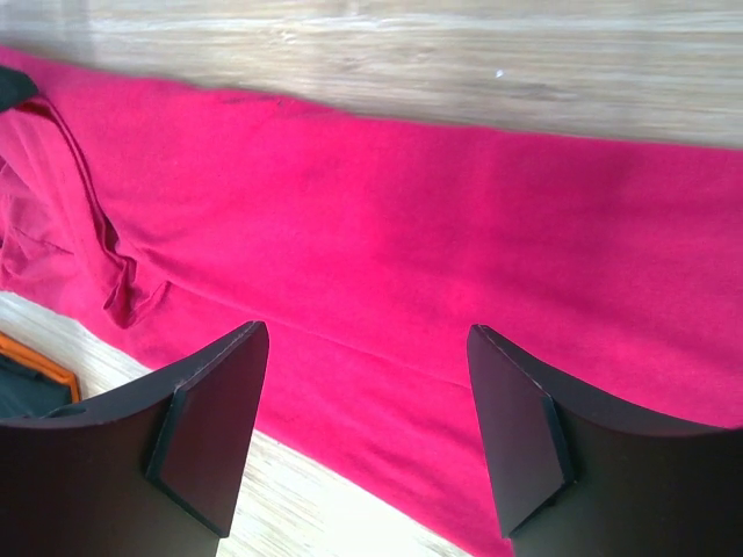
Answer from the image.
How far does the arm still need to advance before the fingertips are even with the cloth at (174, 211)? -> 11.6 cm
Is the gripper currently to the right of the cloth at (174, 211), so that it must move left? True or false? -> True
